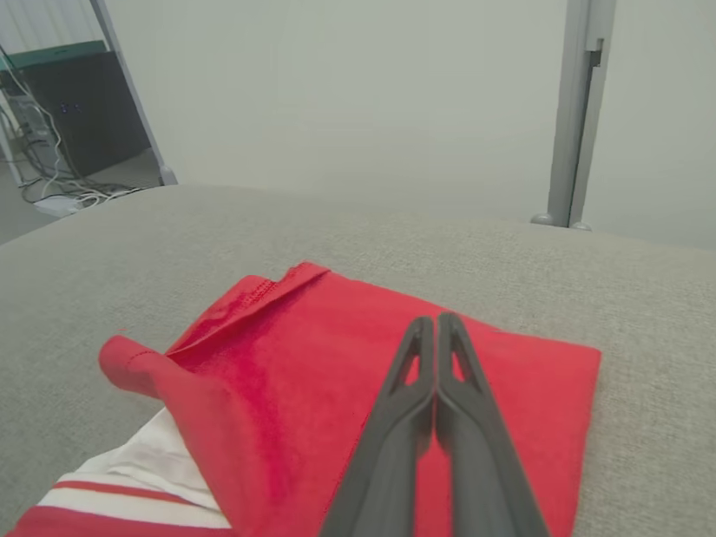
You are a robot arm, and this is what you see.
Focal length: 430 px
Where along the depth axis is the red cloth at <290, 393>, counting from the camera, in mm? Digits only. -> 203
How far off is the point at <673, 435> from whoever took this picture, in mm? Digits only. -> 178
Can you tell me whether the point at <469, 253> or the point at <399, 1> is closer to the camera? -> point at <469, 253>
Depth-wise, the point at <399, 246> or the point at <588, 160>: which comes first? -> point at <399, 246>
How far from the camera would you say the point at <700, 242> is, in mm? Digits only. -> 556
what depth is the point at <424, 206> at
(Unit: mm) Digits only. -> 824
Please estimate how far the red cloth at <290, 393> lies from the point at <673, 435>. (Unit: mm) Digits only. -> 183
